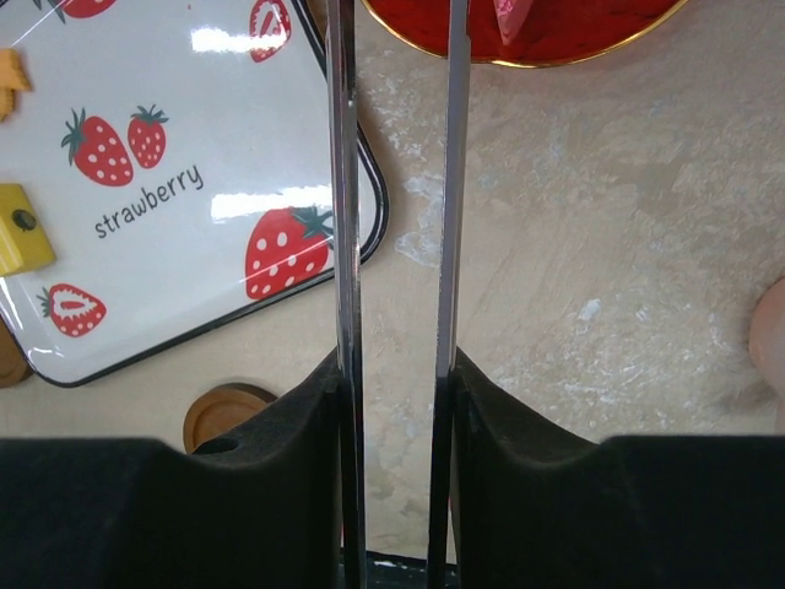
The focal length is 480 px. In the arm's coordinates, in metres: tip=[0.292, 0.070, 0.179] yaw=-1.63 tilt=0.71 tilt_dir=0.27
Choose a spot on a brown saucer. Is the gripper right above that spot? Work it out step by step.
Brown saucer: at (227, 405)
Going straight down, the gripper lands at: (470, 269)
Offset right in the image ≈ -0.184 m
Offset up in the image ≈ -0.113 m
Image right, in the arm's axes = (cos(yaw), sin(yaw)) = (cos(-1.63), sin(-1.63)) = (-0.059, -0.998)
Image up, in the arm's axes = (-sin(yaw), cos(yaw)) = (0.998, -0.059)
Move = offset right * image right + offset up * image up = -0.184 * (-0.059, -0.998) + (-0.113) * (0.998, -0.059) = (-0.102, 0.190) m
Goal = tip + move = (0.292, 0.070) + (-0.102, 0.190) = (0.190, 0.260) m
Length of the move = sqrt((-0.102)^2 + 0.190^2) = 0.216 m
Lined up (within 0.02 m)? 0.216 >= 0.02, so no
